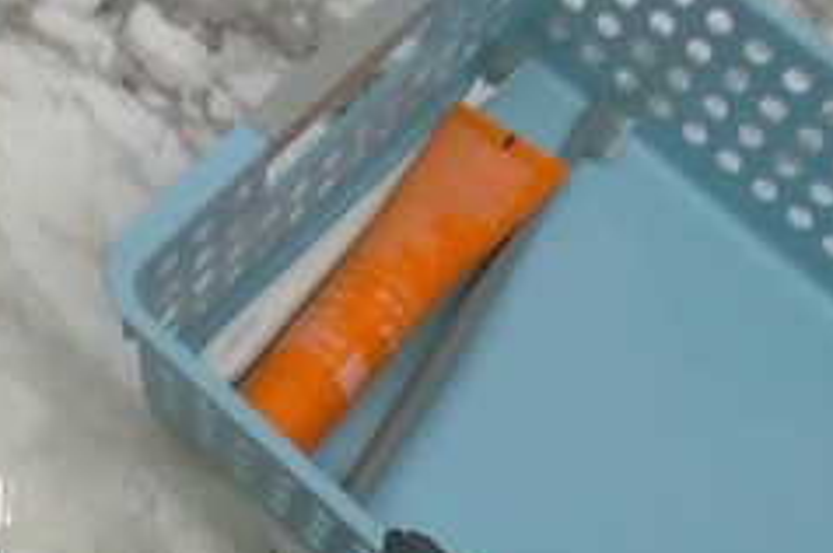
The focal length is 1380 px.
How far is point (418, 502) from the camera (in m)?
0.430
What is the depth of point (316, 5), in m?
0.495
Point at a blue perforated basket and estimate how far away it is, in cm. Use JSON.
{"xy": [813, 442], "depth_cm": 45.0}
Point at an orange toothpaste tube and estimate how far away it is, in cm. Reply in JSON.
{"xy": [481, 180], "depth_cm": 45.4}
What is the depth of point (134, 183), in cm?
46.4
